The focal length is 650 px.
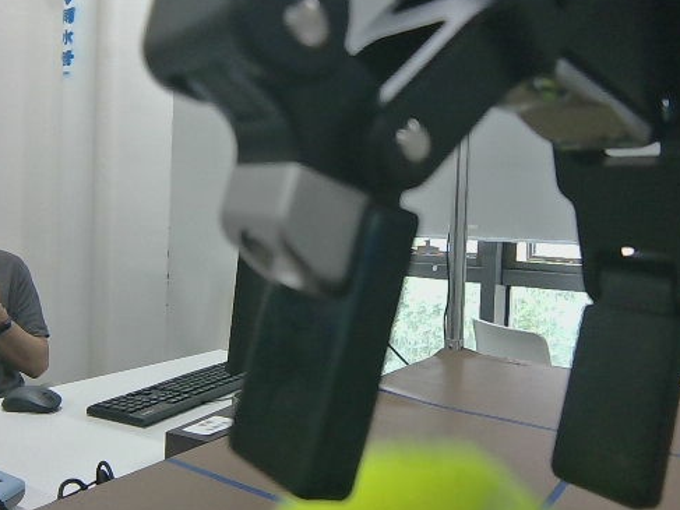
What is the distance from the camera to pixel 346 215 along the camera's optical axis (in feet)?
0.26

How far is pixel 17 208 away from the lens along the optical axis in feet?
8.39

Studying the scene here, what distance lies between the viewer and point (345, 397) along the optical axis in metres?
0.08

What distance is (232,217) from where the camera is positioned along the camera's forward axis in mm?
81

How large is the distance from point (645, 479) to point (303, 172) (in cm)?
10.2

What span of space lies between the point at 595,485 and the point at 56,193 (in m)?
2.63

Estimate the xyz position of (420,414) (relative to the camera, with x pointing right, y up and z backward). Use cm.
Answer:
(11.9, -23.4, -95.5)

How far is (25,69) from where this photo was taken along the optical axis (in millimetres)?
2527

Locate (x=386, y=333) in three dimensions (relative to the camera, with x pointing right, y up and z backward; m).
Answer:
(0.006, -0.010, -0.083)

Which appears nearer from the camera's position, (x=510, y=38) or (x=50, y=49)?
(x=510, y=38)

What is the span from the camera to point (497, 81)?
0.09m

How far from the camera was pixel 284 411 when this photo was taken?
0.276ft

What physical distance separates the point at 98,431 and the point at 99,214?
1.53 meters

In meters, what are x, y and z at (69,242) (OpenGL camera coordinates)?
(-1.008, 0.048, -2.454)

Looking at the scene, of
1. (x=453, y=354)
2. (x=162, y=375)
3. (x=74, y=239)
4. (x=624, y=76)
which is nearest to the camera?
(x=624, y=76)

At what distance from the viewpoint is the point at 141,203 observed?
2.40 metres

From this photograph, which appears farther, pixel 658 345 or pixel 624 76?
pixel 658 345

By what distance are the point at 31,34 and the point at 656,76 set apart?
112.07 inches

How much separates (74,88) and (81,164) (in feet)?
0.90

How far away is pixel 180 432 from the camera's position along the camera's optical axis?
0.96 m

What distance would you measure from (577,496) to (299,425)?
2.304 ft

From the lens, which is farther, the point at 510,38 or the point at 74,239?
the point at 74,239

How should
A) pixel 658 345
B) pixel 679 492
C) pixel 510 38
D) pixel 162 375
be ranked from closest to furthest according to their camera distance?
pixel 510 38
pixel 658 345
pixel 679 492
pixel 162 375
